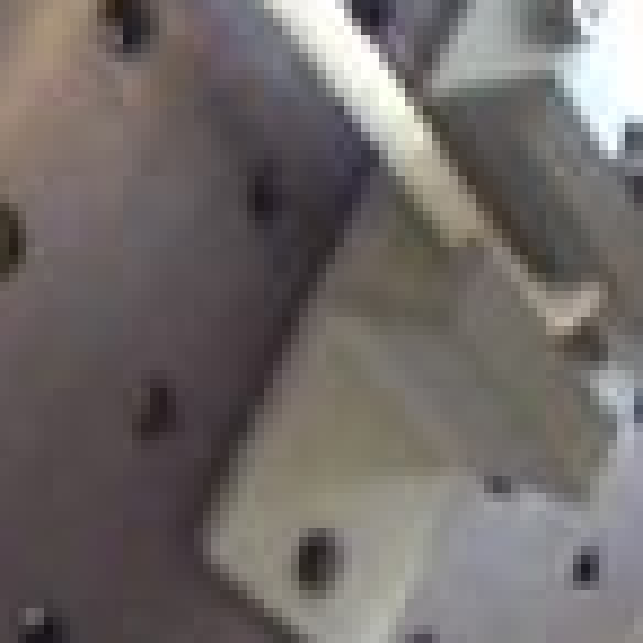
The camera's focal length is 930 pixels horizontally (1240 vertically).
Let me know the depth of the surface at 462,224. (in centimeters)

Roughly 12.0 centimeters.

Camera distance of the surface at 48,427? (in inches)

Roughly 4.1 inches from the viewpoint.

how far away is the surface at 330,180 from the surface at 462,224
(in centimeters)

It's about 1.8 centimeters.

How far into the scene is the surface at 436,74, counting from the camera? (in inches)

Roughly 4.9 inches.

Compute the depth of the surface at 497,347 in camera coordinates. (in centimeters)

Approximately 9.9 centimeters.

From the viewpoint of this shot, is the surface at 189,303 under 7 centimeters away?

Nope

